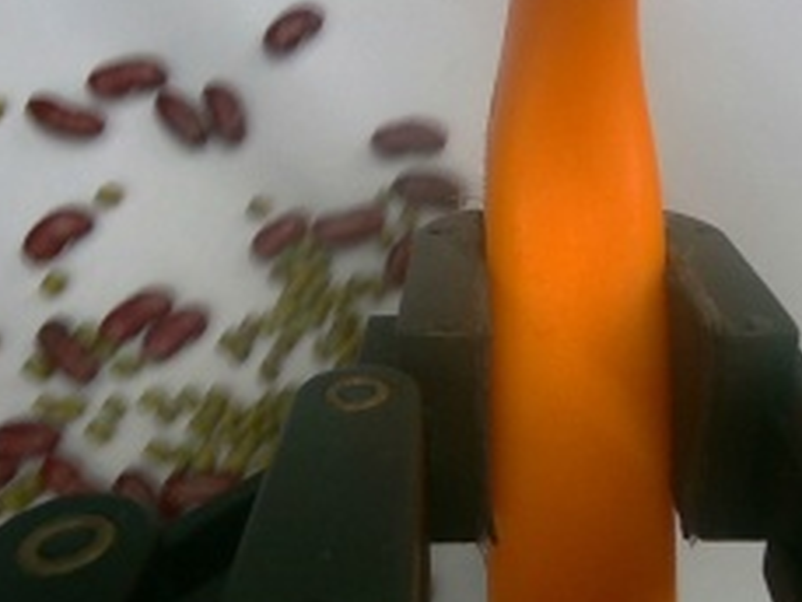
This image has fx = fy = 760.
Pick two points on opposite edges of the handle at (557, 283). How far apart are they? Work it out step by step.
True span: about 1.9 cm
Edge pixels: (492, 285), (664, 282)
Span in pixels = sqrt((664 - 492)^2 + (285 - 282)^2) = 172 px
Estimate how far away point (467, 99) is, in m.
0.191
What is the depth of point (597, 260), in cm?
7.9
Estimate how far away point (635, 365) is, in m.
0.083
